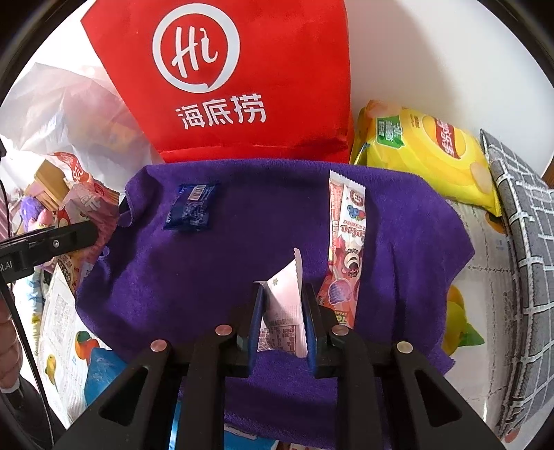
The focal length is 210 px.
### Who's farther from the camera here, pixel (316, 223) or pixel (356, 317)? Reply in plain English.
Probably pixel (316, 223).

### Who's farther from the camera here, pixel (143, 189) or pixel (253, 221)? Reply in plain English.
Probably pixel (143, 189).

### Checking: how far is pixel (395, 131) from my camera right now (mm)? Reply in plain English.
It's roughly 167 millimeters from the lens.

### Could you tell me how far apart pixel (316, 223) and pixel (253, 221) really are (mm)? Reply in plain English.
roughly 59 millimeters

### Based on this photo, what's the distance between pixel (395, 131) and pixel (356, 317) (mm)? Reply in plain English.
I get 172 millimeters.

### what depth is pixel (232, 163) at
Answer in mm. Reply in plain English.
Looks like 199 millimeters.

### please estimate depth for pixel (375, 118)
Answer in mm. Reply in plain English.
Around 179 millimeters.

